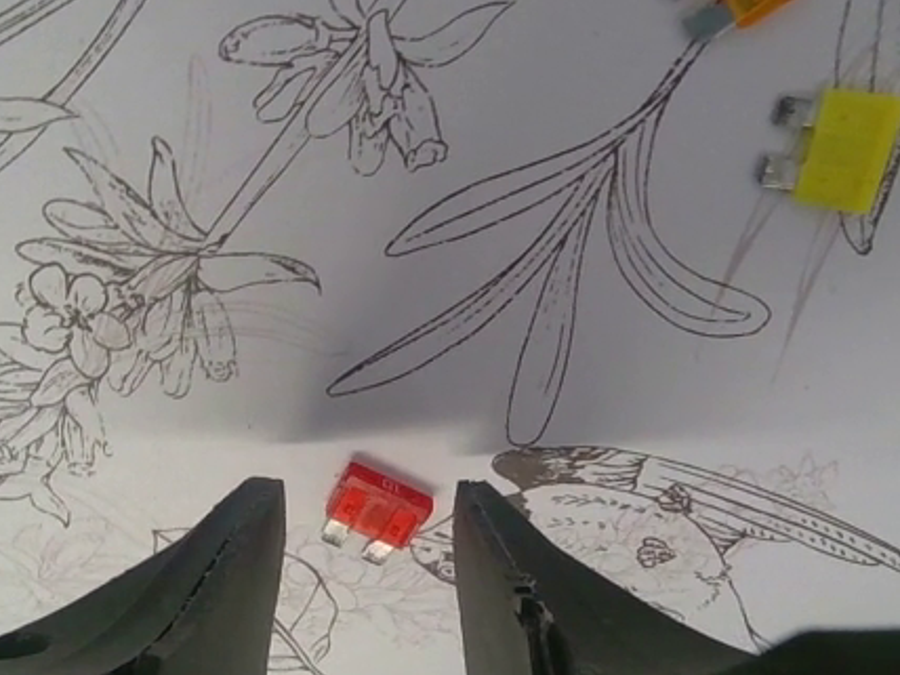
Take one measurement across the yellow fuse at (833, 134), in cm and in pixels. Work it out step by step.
True span ≈ 1.9 cm
Endpoints: (815, 205), (845, 89)
Apparent span = sqrt((845 - 815)^2 + (205 - 89)^2) = 120 px
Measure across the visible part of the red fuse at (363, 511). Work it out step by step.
True span ≈ 1.8 cm
Endpoints: (330, 496), (412, 533)
Apparent span = sqrt((412 - 330)^2 + (533 - 496)^2) = 90 px
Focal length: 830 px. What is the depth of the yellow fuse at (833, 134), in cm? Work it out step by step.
Distance = focal length * true span / apparent span = 830 * 1.9 / 120 = 13.1 cm
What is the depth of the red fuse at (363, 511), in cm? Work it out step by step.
Distance = focal length * true span / apparent span = 830 * 1.8 / 90 = 16.6 cm
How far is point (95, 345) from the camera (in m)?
0.156
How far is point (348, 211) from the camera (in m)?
0.145
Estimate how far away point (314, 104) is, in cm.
13.8
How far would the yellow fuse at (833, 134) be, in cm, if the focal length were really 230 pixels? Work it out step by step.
Distance = focal length * true span / apparent span = 230 * 1.9 / 120 = 3.6 cm
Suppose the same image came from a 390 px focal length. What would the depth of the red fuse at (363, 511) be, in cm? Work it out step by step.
Distance = focal length * true span / apparent span = 390 * 1.8 / 90 = 7.8 cm
